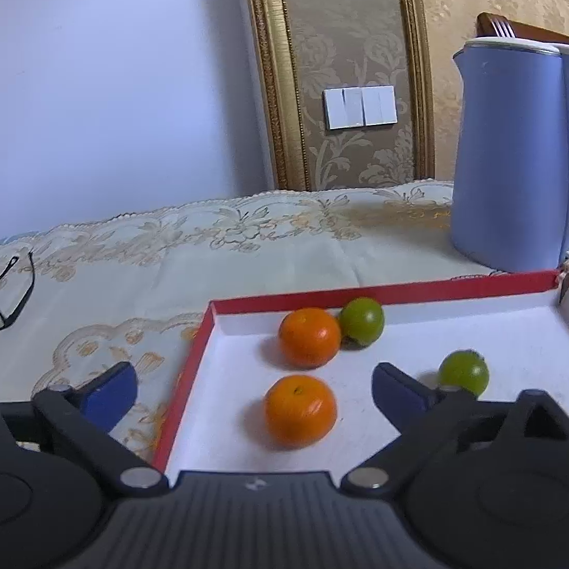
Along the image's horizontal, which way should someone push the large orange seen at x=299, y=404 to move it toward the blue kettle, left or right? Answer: right
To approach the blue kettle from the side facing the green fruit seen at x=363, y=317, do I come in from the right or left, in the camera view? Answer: left
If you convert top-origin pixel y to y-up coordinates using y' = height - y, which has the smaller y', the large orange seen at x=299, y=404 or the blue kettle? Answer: the large orange
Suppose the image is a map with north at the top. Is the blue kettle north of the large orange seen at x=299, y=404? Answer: yes
